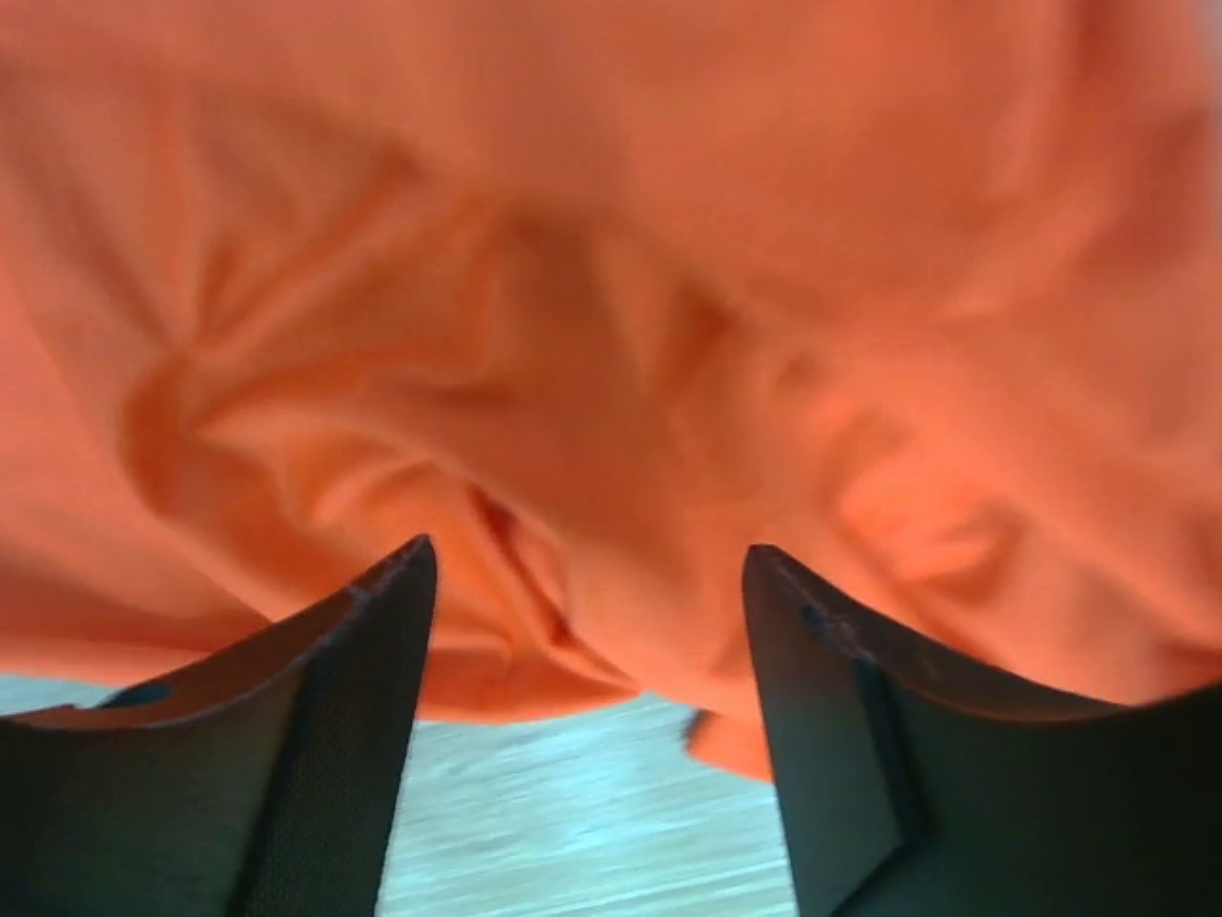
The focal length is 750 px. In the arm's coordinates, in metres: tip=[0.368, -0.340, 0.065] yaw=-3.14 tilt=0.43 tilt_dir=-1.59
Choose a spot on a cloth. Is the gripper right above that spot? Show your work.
Cloth: at (604, 297)
Where the gripper would land: (595, 474)
Offset right in the picture ≈ 0.002 m
Offset up in the picture ≈ 0.041 m
Picture right, in the arm's axes = (cos(yaw), sin(yaw)) = (cos(-3.14), sin(-3.14)) = (-1.000, -0.002)
Picture up, in the arm's axes = (-sin(yaw), cos(yaw)) = (0.002, -1.000)
Move = offset right × picture right + offset up × picture up = 0.002 × (-1.000, -0.002) + 0.041 × (0.002, -1.000) = (-0.002, -0.041) m
New position = tip + move = (0.368, -0.340) + (-0.002, -0.041) = (0.366, -0.381) m
Length of the move = √((-0.002)² + (-0.041)²) = 0.041 m
Lined up (within 0.02 m)? 0.041 ≥ 0.02, so no
